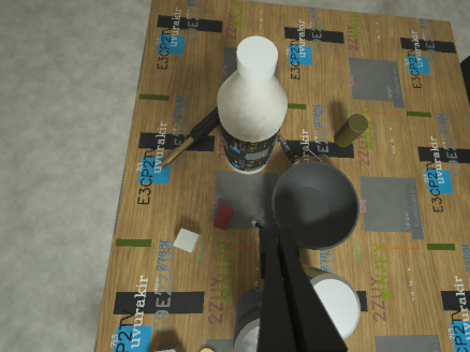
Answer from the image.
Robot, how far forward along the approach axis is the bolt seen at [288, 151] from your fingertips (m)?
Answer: Around 0.23m to go.
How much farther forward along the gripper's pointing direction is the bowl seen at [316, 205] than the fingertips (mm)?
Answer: Roughly 193mm ahead of the tips.
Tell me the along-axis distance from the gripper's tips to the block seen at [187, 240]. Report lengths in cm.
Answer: 14cm from the fingertips.
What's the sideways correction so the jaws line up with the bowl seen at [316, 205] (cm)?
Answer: Roughly 8cm right for the bowl seen at [316, 205].
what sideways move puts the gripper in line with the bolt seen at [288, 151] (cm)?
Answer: Looks like 4cm right.
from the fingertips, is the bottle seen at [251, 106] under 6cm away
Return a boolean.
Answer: false
